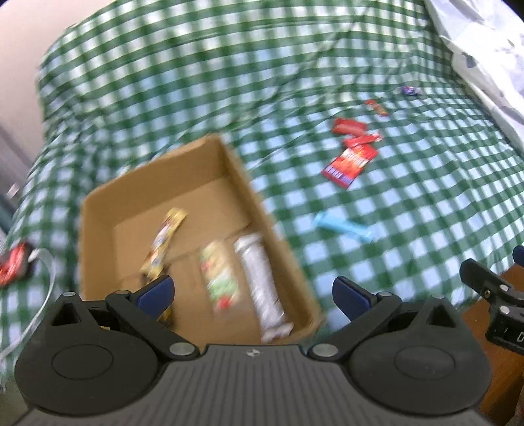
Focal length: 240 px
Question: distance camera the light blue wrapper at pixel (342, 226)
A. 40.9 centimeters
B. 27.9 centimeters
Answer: A

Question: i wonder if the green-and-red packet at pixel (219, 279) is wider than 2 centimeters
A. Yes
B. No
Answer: A

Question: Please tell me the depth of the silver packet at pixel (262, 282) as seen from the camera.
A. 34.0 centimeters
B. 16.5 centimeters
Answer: A

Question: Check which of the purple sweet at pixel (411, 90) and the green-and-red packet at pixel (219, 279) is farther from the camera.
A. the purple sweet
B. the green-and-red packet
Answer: A

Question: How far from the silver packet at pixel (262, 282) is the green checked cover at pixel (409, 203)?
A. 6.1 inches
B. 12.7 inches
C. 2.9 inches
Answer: B

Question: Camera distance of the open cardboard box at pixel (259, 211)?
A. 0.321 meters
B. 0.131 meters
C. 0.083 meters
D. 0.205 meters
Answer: A

